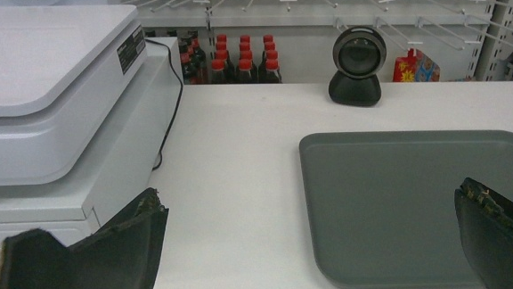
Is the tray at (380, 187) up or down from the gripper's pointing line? down
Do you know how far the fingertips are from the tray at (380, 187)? about 38cm
